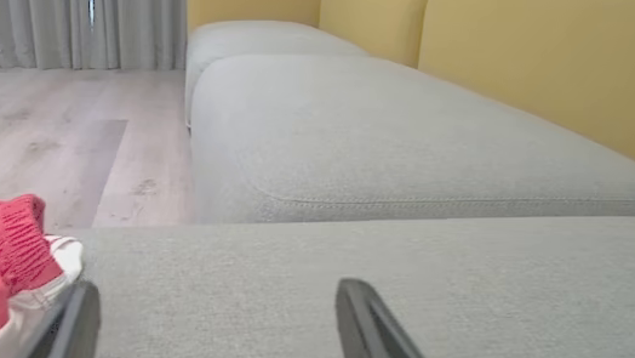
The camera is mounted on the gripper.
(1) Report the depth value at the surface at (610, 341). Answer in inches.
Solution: 12.8 inches
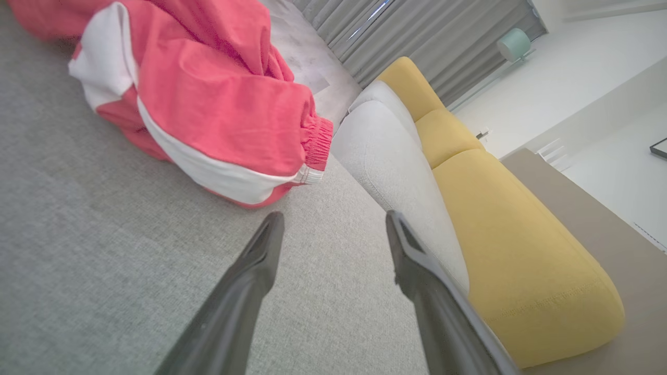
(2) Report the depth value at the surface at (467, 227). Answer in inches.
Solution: 41.8 inches
